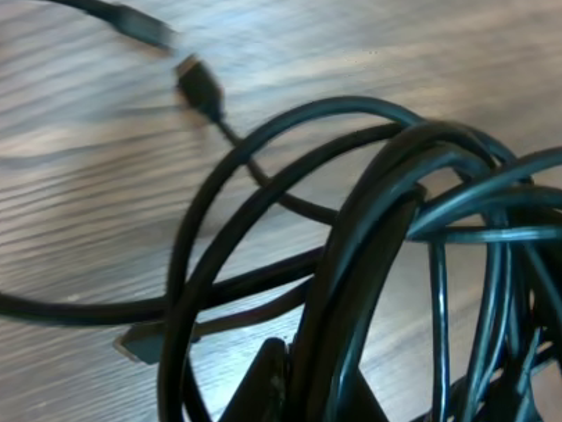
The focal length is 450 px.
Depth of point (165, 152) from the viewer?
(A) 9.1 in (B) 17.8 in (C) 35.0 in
(A) 9.1 in
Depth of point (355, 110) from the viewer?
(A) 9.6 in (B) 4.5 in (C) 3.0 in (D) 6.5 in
(A) 9.6 in
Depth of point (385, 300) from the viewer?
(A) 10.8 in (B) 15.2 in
(A) 10.8 in
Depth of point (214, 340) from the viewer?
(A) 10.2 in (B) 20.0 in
(A) 10.2 in
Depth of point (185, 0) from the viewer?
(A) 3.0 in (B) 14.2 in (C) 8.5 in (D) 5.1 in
(C) 8.5 in
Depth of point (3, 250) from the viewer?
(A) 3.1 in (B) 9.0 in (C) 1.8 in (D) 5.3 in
(B) 9.0 in
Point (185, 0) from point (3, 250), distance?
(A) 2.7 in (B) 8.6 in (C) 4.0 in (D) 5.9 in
(D) 5.9 in
